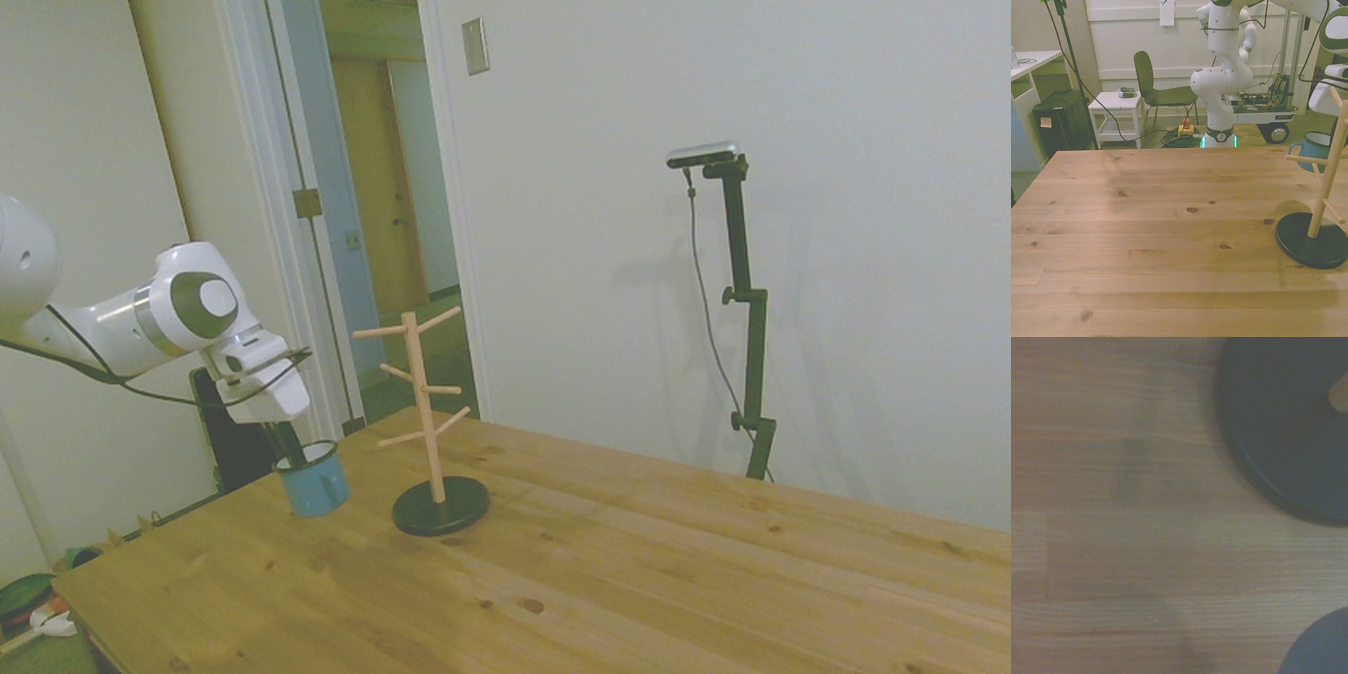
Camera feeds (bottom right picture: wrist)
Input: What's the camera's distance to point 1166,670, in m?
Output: ~0.261 m
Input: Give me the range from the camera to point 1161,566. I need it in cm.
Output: ~27.1 cm
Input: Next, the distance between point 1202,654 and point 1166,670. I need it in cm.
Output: ~2.2 cm
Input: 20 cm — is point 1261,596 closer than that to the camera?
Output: No
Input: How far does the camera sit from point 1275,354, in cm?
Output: ~29.4 cm
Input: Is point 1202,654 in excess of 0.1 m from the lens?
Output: Yes
